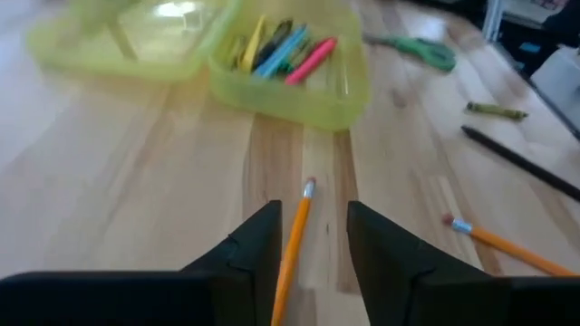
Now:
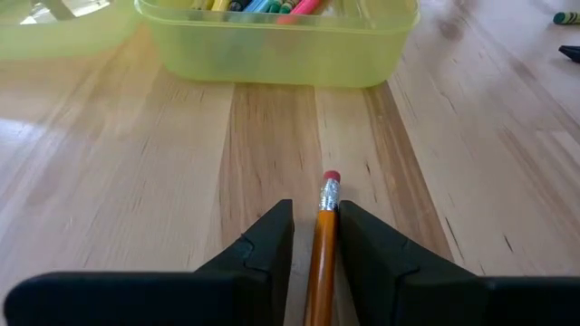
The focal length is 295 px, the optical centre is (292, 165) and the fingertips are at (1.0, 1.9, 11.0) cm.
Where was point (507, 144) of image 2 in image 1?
[411, 180]
